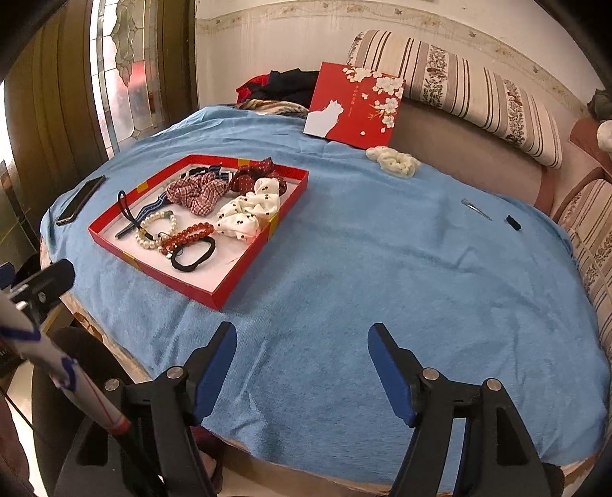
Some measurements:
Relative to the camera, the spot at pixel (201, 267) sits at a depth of 25cm.
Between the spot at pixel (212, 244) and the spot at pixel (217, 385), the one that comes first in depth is the spot at pixel (217, 385).
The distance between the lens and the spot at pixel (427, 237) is 32cm.
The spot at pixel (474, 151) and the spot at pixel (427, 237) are 46cm apart.
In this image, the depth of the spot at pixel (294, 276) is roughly 25cm.
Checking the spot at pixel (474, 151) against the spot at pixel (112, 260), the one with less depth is the spot at pixel (112, 260).
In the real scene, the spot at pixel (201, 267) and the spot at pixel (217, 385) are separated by 19cm, point to point.
